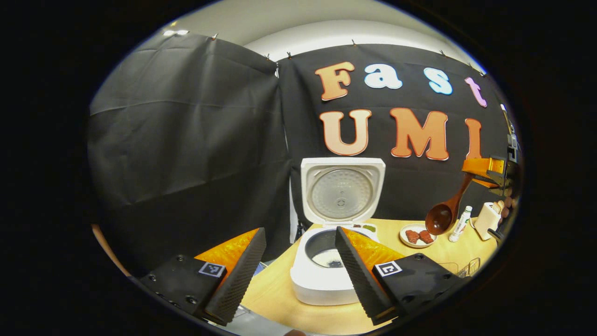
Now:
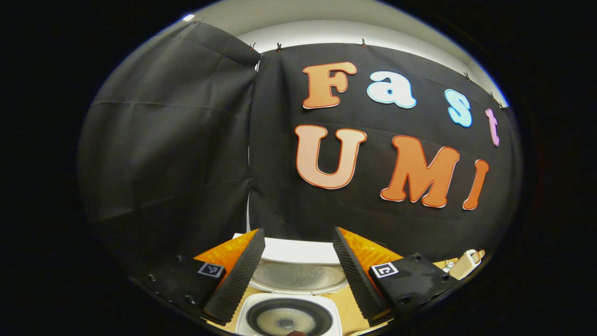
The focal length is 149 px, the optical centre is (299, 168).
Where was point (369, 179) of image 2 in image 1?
[380, 143]
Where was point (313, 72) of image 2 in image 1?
[323, 73]
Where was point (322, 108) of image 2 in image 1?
[336, 98]
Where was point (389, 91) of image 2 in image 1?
[380, 79]
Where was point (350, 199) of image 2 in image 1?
hidden
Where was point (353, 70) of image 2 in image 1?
[352, 67]
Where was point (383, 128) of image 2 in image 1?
[382, 105]
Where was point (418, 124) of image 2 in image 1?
[407, 98]
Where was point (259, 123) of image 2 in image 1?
[290, 116]
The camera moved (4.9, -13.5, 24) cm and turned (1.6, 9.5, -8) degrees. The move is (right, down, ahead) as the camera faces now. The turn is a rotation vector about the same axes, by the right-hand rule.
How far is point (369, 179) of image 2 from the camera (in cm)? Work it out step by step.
In image 1: (380, 143)
Lens distortion: too large to triangulate
Depth by eye ≈ 57.8 cm
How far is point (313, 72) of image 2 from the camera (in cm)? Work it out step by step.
In image 1: (323, 73)
Lens distortion: too large to triangulate
Depth by eye ≈ 63.8 cm
